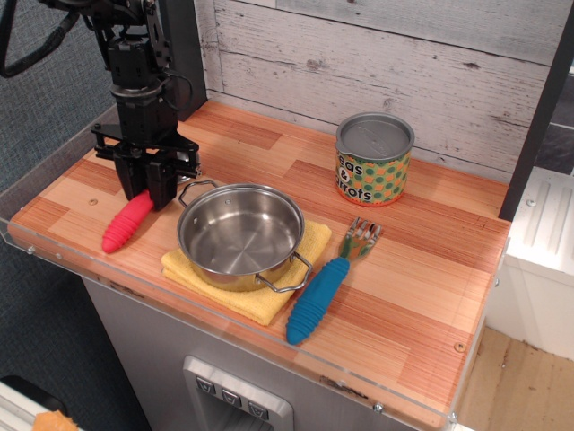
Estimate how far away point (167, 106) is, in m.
0.464
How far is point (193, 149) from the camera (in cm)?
44.8
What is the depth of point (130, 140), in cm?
45.7
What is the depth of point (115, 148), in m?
0.484
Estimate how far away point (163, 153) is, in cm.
46.2
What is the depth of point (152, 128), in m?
0.449
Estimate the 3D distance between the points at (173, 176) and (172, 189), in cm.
2.4
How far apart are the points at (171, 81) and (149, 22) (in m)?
0.068
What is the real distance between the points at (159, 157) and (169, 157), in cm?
0.9
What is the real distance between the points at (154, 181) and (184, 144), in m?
0.044
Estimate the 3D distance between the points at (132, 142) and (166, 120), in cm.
3.5
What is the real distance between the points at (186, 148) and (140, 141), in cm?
4.0
